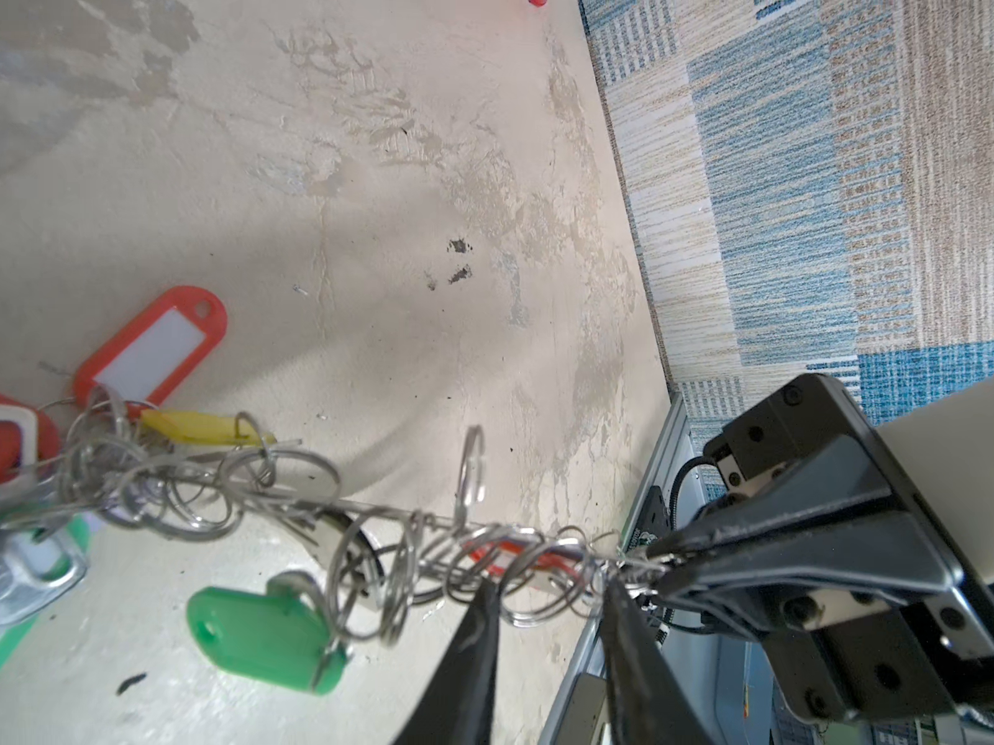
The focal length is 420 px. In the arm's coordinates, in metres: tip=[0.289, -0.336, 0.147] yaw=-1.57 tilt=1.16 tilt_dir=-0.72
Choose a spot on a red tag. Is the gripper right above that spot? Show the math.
Red tag: pixel (153, 342)
Going straight down, the gripper lands at: (548, 600)
Offset right in the image ≈ -0.048 m
Offset up in the image ≈ 0.068 m
Image right, in the arm's axes = (cos(yaw), sin(yaw)) = (cos(-1.57), sin(-1.57)) = (0.001, -1.000)
Image up, in the arm's axes = (-sin(yaw), cos(yaw)) = (1.000, 0.001)
Move = offset right × image right + offset up × image up = -0.048 × (0.001, -1.000) + 0.068 × (1.000, 0.001) = (0.068, 0.048) m
Goal = tip + move = (0.289, -0.336) + (0.068, 0.048) = (0.357, -0.288) m
Distance to move = √(0.068² + 0.048²) = 0.083 m
Lined up (within 0.02 m)? 0.083 ≥ 0.02, so no
